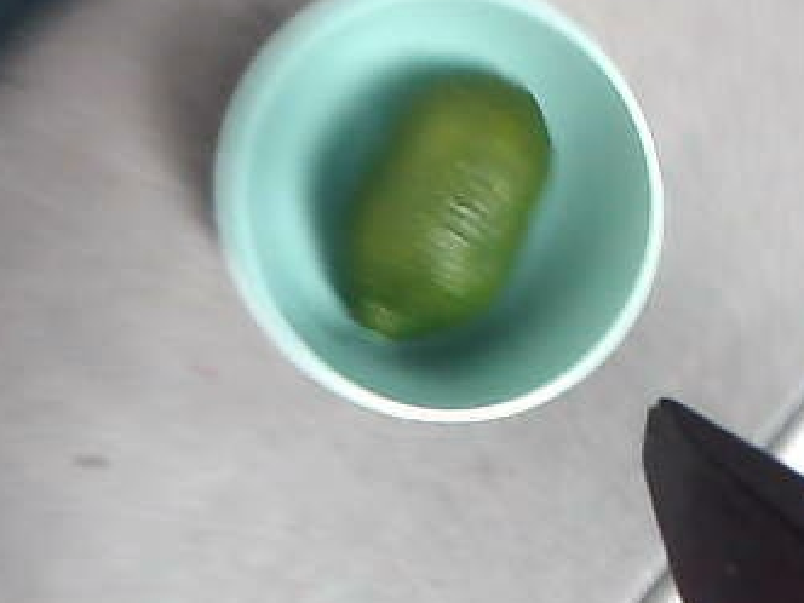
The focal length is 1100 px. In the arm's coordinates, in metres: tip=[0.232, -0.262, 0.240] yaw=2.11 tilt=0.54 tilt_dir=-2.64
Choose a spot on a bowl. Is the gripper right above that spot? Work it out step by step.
Bowl: pixel (282, 282)
Where the gripper would land: (262, 399)
Error right in the picture: about 0.005 m
Error up in the picture: about 0.034 m
Picture right, in the arm's axes = (cos(yaw), sin(yaw)) = (cos(2.11), sin(2.11)) = (-0.513, 0.858)
Picture up, in the arm's axes = (-sin(yaw), cos(yaw)) = (-0.858, -0.513)
Move = error right * picture right + error up * picture up = 0.005 * (-0.513, 0.858) + 0.034 * (-0.858, -0.513) = (-0.032, -0.013) m
Goal = tip + move = (0.232, -0.262) + (-0.032, -0.013) = (0.200, -0.275) m
Length of the move = sqrt((-0.032)^2 + (-0.013)^2) = 0.035 m
Lined up (within 0.02 m)? 0.035 >= 0.02, so no
